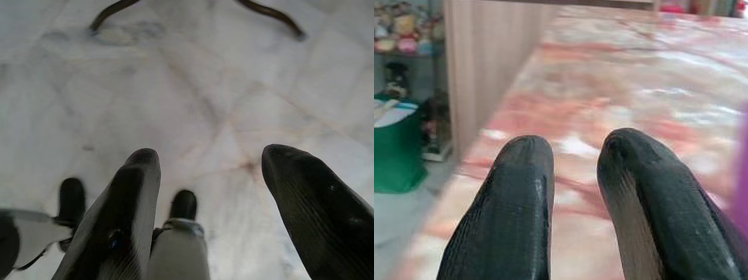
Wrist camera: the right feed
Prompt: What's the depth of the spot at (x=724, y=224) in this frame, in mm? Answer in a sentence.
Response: The depth of the spot at (x=724, y=224) is 68 millimetres.

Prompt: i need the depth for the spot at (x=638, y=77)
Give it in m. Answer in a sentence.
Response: In this image, the depth of the spot at (x=638, y=77) is roughly 0.507 metres.

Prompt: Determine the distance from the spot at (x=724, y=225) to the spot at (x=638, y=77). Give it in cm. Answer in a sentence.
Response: The distance from the spot at (x=724, y=225) to the spot at (x=638, y=77) is 45.3 centimetres.

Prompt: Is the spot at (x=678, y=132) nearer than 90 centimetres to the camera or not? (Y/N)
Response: Y

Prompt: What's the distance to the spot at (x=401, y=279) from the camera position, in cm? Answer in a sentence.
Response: From the lens, the spot at (x=401, y=279) is about 19.9 centimetres away.

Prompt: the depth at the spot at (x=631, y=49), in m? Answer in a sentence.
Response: The range from the camera to the spot at (x=631, y=49) is 0.631 metres.

